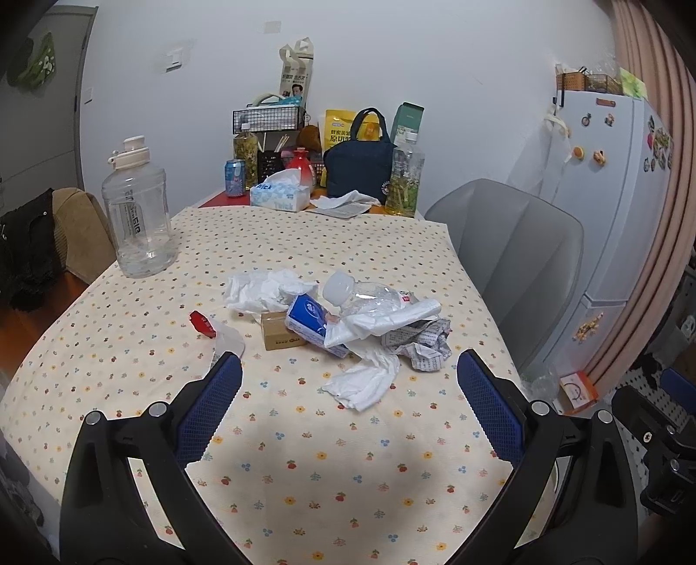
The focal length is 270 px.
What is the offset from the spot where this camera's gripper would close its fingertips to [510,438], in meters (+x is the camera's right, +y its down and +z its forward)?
(0.050, 0.014, -0.072)

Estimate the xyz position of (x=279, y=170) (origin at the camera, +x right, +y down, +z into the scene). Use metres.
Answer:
(-0.248, -0.390, 0.893)

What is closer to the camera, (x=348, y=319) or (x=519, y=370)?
(x=348, y=319)

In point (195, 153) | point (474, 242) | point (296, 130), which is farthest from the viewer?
point (195, 153)

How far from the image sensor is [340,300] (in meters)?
0.247

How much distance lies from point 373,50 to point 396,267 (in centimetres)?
94.4

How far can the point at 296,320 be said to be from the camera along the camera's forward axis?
252 mm

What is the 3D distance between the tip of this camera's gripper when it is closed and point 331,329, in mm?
114

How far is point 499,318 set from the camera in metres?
0.605

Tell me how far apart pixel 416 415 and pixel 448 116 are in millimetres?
1119

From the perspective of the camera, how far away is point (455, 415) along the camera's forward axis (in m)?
0.221

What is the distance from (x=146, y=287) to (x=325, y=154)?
25.19 inches

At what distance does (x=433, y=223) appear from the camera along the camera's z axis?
660 millimetres

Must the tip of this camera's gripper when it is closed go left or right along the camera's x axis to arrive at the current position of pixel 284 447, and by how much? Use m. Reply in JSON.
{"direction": "left", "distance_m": 0.052}

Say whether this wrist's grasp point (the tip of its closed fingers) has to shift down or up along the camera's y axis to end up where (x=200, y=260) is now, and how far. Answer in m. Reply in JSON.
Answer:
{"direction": "up", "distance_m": 0.066}

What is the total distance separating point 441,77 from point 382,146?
1.779 feet

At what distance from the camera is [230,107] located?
88.0 cm

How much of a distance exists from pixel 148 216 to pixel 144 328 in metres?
0.186

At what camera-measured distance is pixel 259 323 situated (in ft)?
0.995

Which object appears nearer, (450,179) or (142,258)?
(142,258)

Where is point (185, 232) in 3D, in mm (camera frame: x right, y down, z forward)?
(-359, -102, 509)

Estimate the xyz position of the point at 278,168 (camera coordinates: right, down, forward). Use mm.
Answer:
(-249, -395, 890)

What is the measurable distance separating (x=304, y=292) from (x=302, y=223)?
341 mm

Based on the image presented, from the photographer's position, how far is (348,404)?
0.714ft

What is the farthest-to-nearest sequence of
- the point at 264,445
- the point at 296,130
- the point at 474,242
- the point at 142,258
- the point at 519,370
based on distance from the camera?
the point at 296,130, the point at 474,242, the point at 519,370, the point at 142,258, the point at 264,445

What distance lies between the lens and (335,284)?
0.253 m
